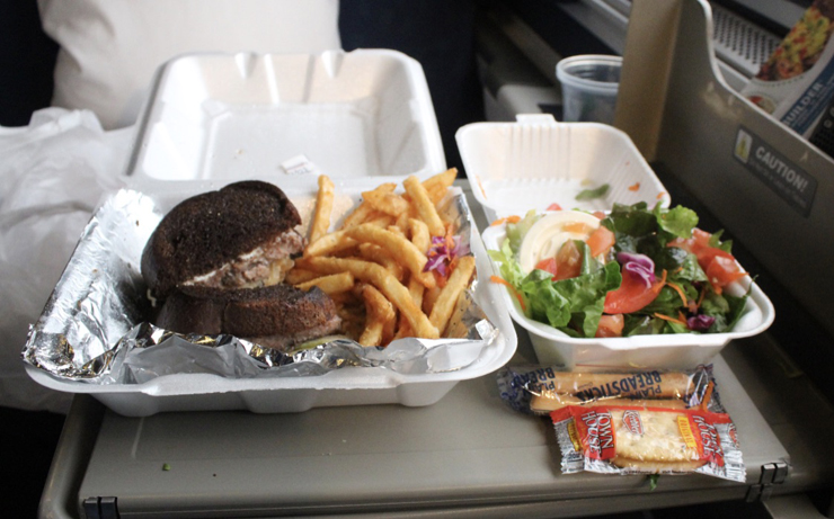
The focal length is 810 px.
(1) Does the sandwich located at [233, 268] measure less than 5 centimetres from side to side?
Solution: no
